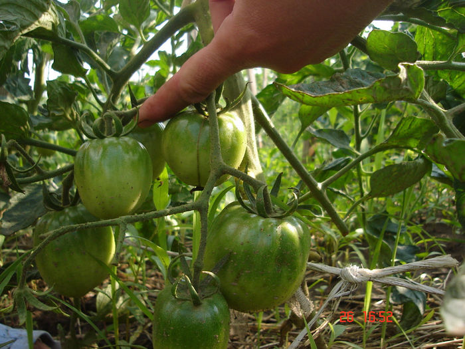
- Verify: width of the unripe tomato at (257,258) > 10 cm?
- No.
- distance camera the thick green stem at (208,187)
- 37.7 cm.
- Which one is more in the foreground, the branch at (303,173) or the unripe tomato at (257,258)?
- The unripe tomato.
- Determine the length of the thick green stem at (208,187).
- 12.5 cm.
